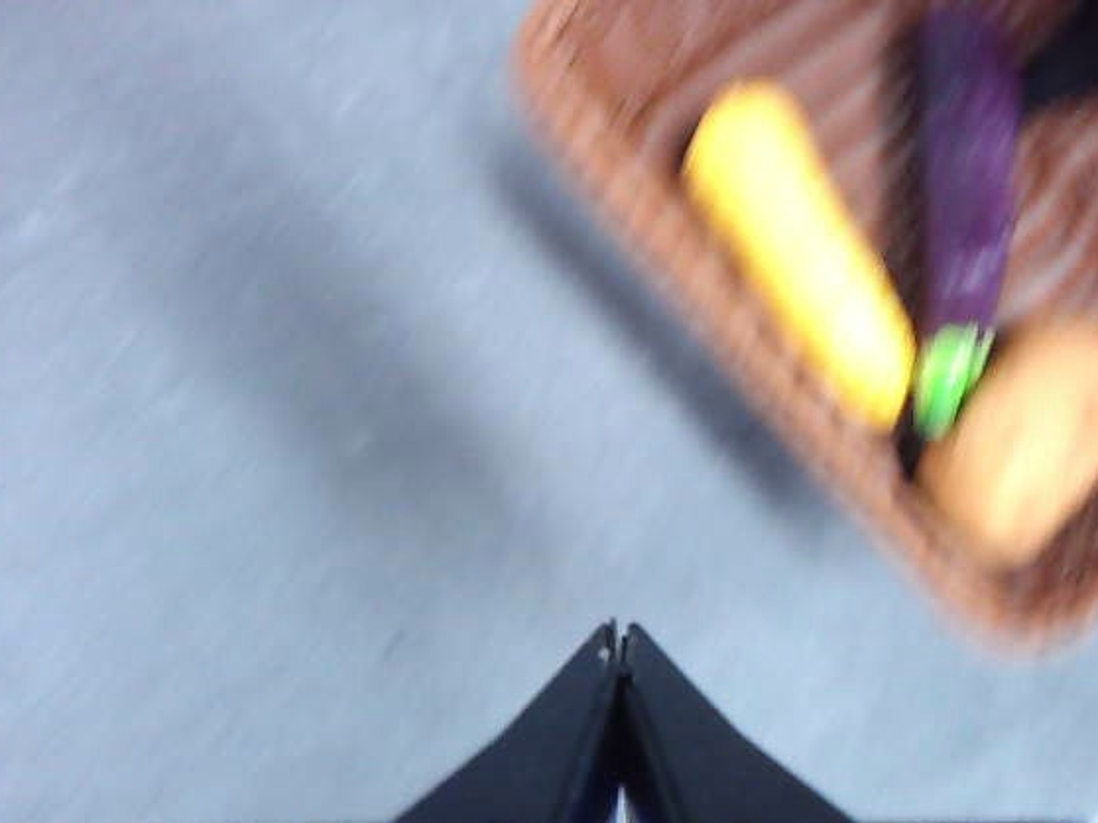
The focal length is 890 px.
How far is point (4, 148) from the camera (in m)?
0.498
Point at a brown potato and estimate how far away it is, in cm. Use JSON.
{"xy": [1034, 442], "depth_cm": 36.0}
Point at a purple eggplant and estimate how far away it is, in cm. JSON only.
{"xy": [969, 73], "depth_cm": 36.2}
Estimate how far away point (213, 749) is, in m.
0.396
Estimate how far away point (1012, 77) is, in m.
0.360
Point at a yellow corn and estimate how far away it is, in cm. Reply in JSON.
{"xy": [854, 343], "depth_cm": 37.8}
